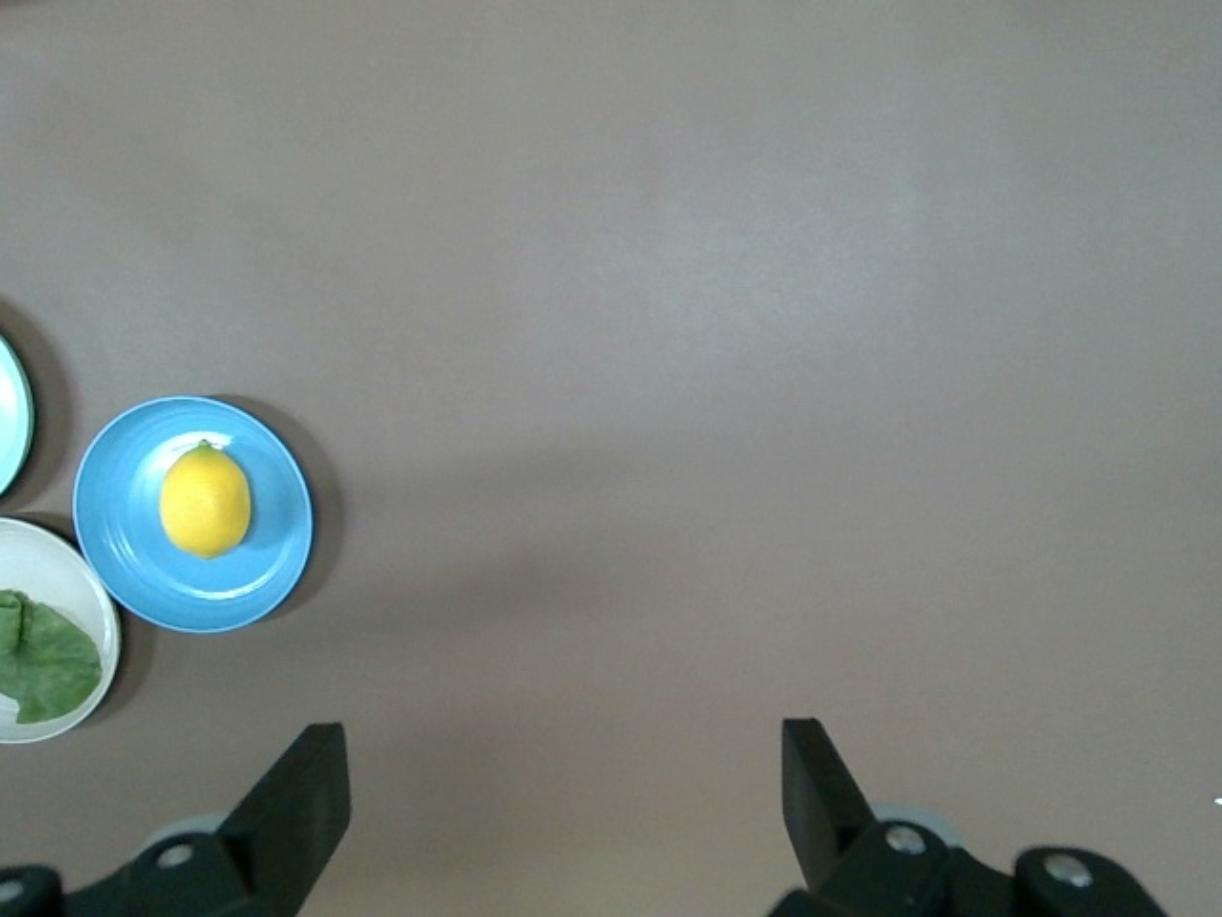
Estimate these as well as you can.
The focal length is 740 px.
Based on real dimensions, which is larger, the blue plate located at column 176, row 591 or the lemon?
the blue plate
To move the lemon located at column 205, row 491 onto the spot where the blue plate located at column 176, row 591 is, which way and how far in camera left/right, up/down and forward/back?
6.0 cm left, 8.7 cm down and 6.3 cm forward
